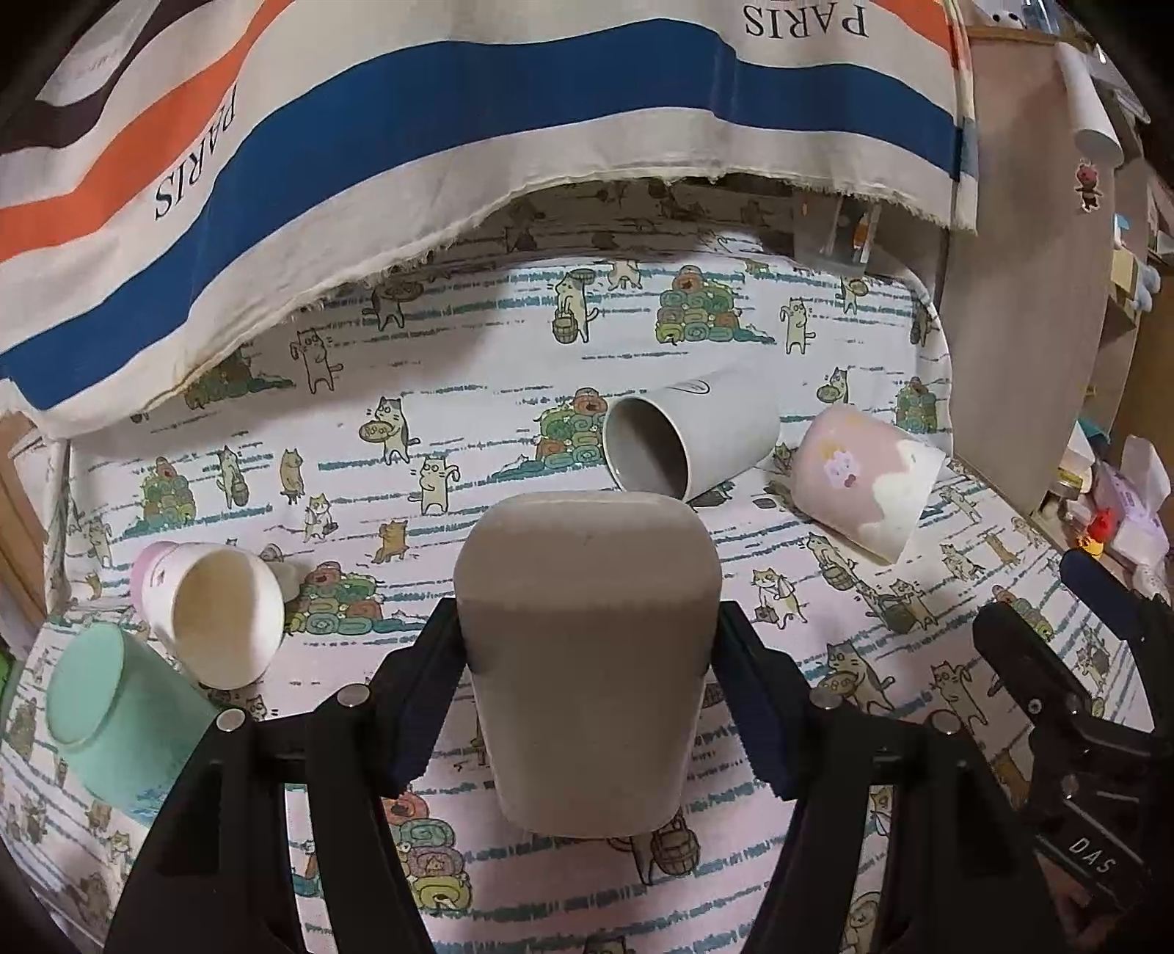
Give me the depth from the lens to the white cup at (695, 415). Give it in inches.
10.4 inches.
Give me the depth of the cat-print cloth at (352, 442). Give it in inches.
12.3 inches.
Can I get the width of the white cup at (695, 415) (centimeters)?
7.0 centimeters.
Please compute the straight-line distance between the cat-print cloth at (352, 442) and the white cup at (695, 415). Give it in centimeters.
24.8 centimeters.
